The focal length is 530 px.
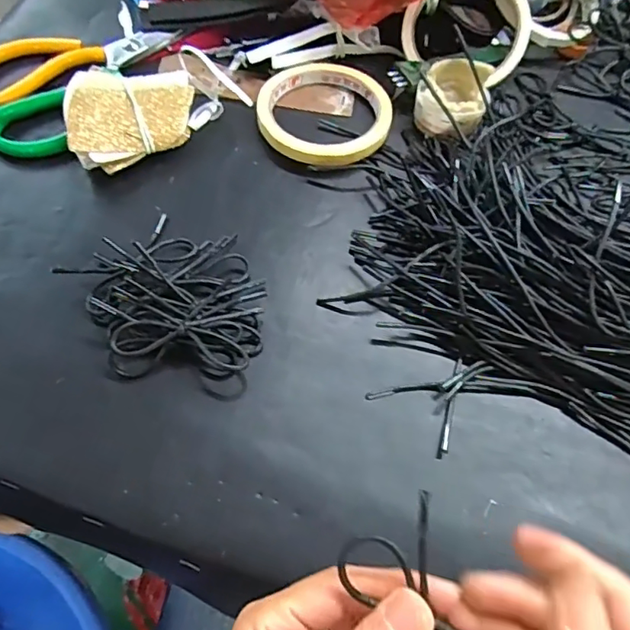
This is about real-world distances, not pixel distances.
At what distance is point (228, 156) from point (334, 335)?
149 mm

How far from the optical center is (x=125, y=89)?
35.5 cm

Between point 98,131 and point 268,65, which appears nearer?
point 98,131

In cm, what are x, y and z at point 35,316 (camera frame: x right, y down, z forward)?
(-16.2, 0.1, 30.9)

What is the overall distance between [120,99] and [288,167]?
0.390 ft

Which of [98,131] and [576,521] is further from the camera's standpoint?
[98,131]

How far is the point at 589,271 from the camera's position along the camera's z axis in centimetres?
29.3

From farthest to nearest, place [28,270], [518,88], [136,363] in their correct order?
[518,88] → [28,270] → [136,363]

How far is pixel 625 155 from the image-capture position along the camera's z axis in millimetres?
377

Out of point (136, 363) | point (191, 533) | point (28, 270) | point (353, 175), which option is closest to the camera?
point (191, 533)

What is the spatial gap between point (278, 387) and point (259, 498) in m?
0.06

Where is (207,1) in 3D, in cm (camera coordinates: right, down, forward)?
(-8.4, -24.4, 41.3)

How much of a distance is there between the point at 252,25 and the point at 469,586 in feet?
1.33

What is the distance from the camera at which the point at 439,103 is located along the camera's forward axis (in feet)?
1.19

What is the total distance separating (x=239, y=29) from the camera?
0.41 meters

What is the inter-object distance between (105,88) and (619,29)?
0.39m

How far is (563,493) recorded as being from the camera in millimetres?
277

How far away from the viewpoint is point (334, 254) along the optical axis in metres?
0.34

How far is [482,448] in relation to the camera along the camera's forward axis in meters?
0.28

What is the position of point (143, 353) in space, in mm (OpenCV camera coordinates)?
(-92, 21, 285)

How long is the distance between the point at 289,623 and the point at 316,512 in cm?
7.0

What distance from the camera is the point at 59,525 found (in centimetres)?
27.8

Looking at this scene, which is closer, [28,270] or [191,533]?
[191,533]
